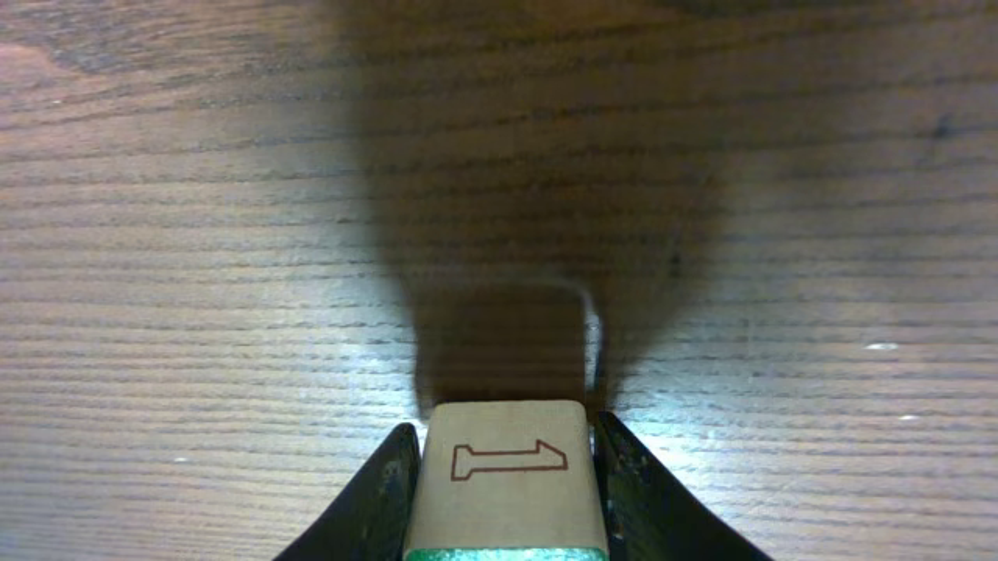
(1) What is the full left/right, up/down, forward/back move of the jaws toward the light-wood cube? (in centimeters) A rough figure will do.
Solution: 0 centimetres right, 1 centimetre up and 1 centimetre back
